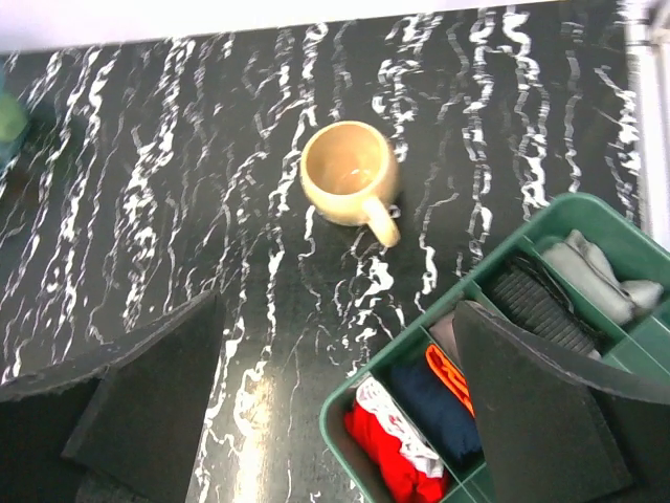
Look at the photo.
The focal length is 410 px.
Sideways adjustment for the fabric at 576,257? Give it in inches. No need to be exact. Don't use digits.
Right: nine inches.
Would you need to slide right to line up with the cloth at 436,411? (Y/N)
Y.
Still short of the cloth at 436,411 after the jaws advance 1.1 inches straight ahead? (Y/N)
Y.
